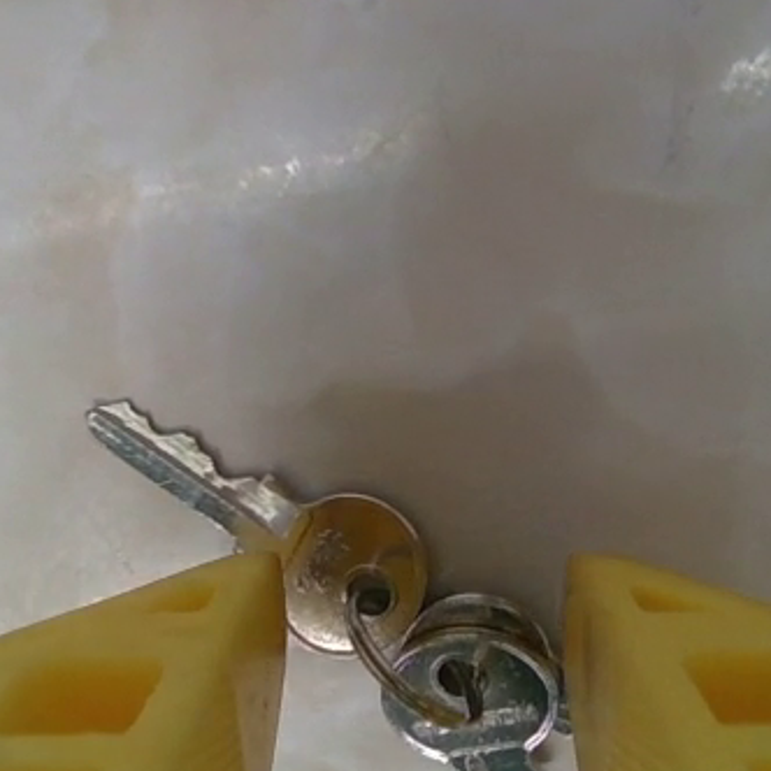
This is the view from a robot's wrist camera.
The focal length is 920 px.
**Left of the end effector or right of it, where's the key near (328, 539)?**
left

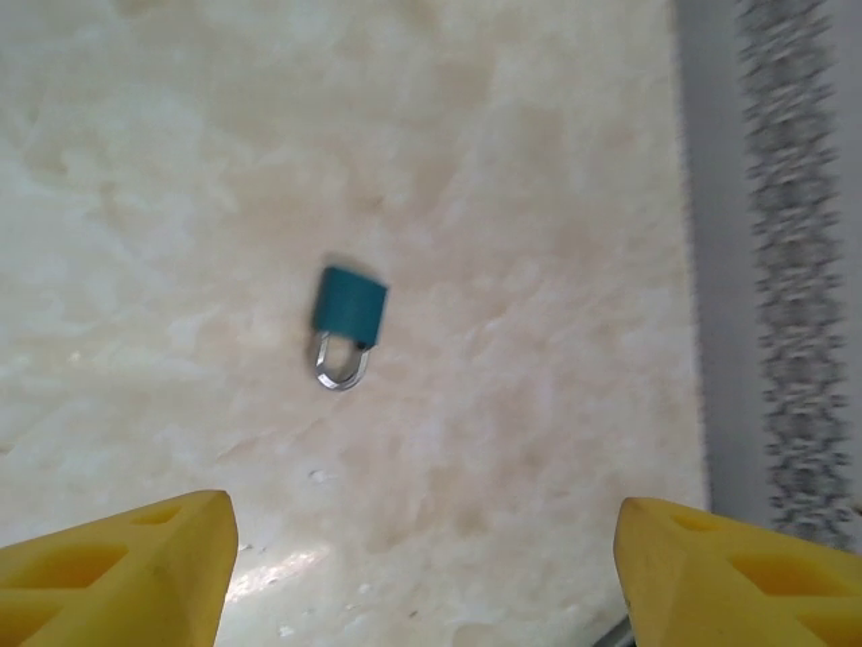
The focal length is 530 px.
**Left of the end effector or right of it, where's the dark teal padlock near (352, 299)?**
left

